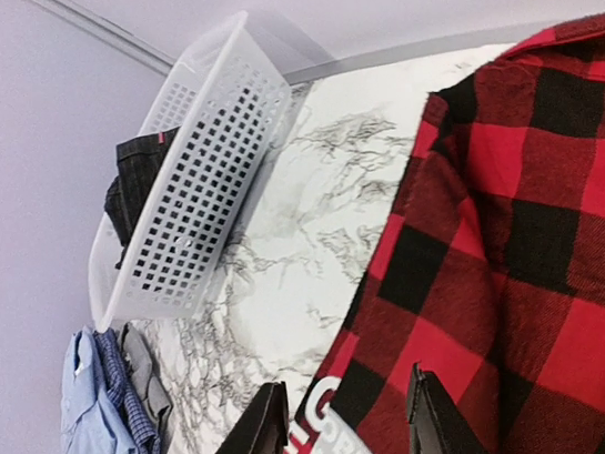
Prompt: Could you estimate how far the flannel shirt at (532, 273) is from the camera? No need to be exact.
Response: 16 centimetres

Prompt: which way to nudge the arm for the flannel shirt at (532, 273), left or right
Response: Right

